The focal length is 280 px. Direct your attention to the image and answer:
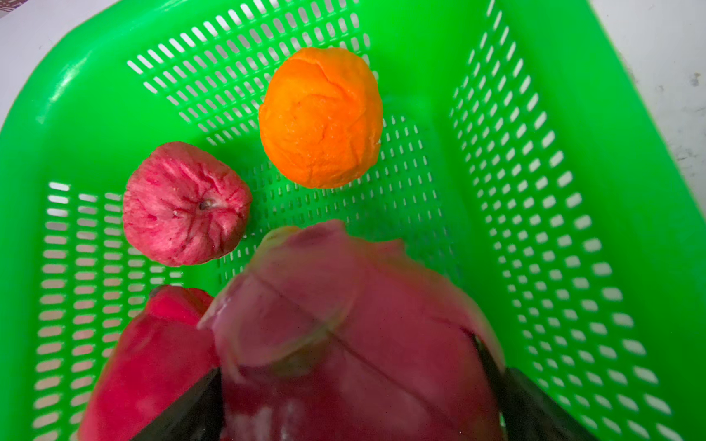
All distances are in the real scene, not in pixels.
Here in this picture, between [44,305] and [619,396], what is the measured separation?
0.251 metres

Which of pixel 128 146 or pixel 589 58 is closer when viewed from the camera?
pixel 589 58

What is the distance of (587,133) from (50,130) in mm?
241

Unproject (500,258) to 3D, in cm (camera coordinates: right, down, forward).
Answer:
(8.0, 1.9, 14.6)

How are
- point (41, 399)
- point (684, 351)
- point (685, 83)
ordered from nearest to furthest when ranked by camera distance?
1. point (684, 351)
2. point (41, 399)
3. point (685, 83)

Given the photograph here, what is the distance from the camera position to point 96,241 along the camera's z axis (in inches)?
6.54

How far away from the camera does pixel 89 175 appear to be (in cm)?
16.8

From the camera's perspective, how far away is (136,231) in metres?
0.158

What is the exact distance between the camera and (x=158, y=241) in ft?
0.516

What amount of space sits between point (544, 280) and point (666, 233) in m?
0.051

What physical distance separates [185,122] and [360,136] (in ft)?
0.413

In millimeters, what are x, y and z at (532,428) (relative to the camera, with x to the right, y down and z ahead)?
(50, 54, 75)

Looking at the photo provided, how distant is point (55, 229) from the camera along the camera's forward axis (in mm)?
151

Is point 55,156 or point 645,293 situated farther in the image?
point 55,156

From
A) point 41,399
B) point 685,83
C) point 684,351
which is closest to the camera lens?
point 684,351

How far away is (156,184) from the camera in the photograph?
0.154m

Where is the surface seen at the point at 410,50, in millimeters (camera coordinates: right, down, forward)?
(35, -93, 164)

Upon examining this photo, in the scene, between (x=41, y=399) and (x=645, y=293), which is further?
(x=41, y=399)

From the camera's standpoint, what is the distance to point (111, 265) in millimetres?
170

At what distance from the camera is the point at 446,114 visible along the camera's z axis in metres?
0.174

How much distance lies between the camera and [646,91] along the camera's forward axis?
0.528 ft

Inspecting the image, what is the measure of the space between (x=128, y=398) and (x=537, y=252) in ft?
0.531

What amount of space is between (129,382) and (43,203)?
0.376 feet
